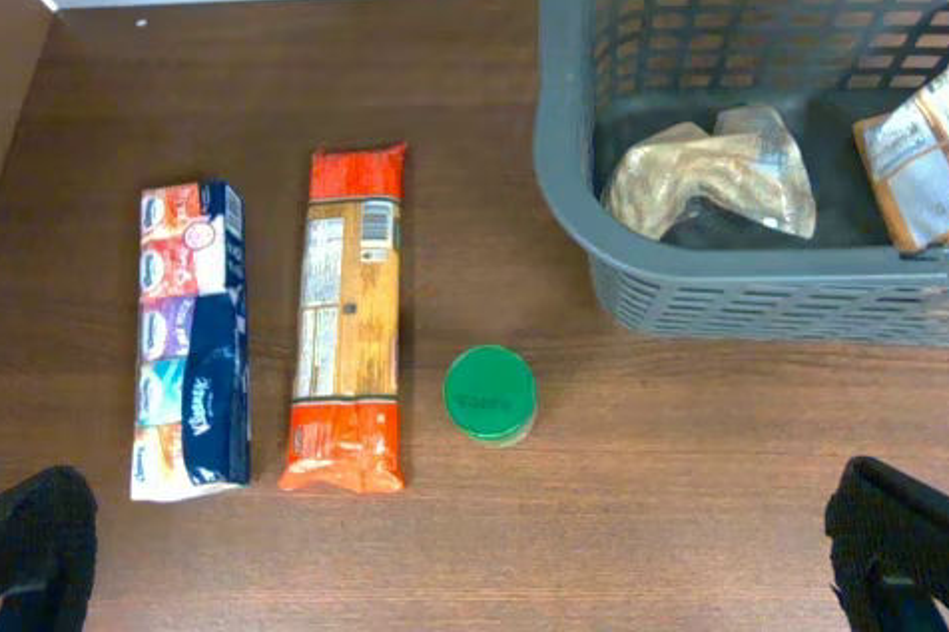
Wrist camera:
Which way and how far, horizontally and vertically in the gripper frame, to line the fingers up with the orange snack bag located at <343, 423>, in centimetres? The alignment correction needed for the orange snack bag located at <343, 423> in the gripper's frame is 12.5 cm left and 25.9 cm down.
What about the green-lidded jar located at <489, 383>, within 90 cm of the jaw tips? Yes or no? Yes.
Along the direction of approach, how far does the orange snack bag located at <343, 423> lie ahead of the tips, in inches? 13.3 in.
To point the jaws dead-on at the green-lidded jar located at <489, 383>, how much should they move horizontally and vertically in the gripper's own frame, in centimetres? The alignment correction needed for the green-lidded jar located at <489, 383> in the gripper frame is 0.9 cm left and 20.0 cm down.
